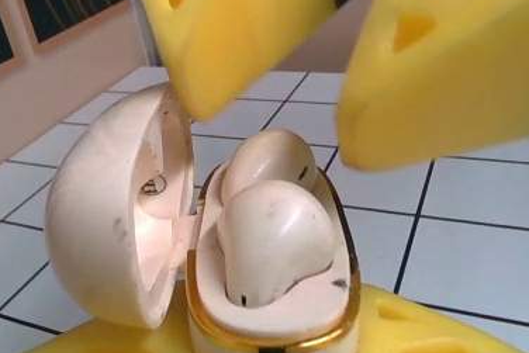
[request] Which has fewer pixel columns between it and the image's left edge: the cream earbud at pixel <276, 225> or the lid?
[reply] the lid
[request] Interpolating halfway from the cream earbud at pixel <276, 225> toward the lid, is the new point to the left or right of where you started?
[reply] left
